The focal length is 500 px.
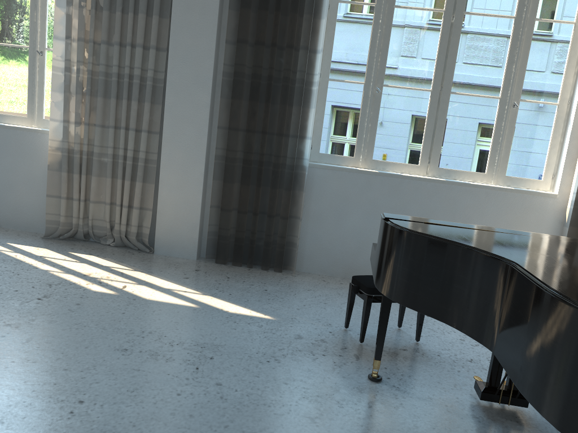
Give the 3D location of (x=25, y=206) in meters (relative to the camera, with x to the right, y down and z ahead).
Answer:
(-2.35, -0.14, 4.46)

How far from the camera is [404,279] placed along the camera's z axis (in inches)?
76.6

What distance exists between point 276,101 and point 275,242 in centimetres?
115

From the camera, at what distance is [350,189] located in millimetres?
4089

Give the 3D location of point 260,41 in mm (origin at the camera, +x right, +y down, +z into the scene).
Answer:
(-220, -1401, 3861)

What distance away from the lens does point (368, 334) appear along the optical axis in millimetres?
3020

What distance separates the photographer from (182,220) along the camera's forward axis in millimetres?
4177

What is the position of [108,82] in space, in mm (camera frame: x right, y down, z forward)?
(-1496, -1161, 4138)

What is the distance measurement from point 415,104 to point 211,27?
1724 mm

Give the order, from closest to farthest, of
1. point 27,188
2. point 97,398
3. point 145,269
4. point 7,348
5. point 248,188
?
point 97,398
point 7,348
point 145,269
point 248,188
point 27,188

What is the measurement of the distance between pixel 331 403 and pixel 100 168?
300cm

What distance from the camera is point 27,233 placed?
4.44m

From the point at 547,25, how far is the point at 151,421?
387cm

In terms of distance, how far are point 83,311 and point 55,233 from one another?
1.73 m

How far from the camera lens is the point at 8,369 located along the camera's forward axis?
84.2 inches

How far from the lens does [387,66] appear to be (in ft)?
13.1

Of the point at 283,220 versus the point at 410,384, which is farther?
the point at 283,220

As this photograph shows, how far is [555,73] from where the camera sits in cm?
386

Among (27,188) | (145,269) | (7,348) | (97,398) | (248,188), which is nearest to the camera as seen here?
(97,398)

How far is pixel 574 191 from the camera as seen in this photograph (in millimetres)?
3775

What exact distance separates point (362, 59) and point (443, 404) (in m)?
2.76

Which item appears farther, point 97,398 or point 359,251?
point 359,251
